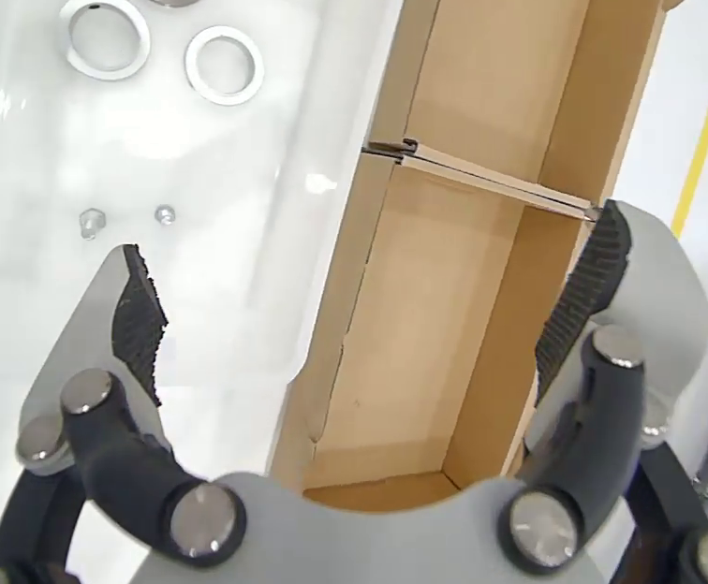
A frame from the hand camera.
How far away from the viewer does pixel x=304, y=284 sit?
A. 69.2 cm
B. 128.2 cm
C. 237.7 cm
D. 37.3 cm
D
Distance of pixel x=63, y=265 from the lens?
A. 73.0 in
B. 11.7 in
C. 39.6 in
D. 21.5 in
B
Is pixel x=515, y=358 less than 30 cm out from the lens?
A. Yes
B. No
B
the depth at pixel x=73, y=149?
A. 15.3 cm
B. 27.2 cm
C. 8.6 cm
B
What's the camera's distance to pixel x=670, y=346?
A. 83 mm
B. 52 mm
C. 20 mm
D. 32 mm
A
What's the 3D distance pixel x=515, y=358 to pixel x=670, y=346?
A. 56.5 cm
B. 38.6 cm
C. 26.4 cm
B
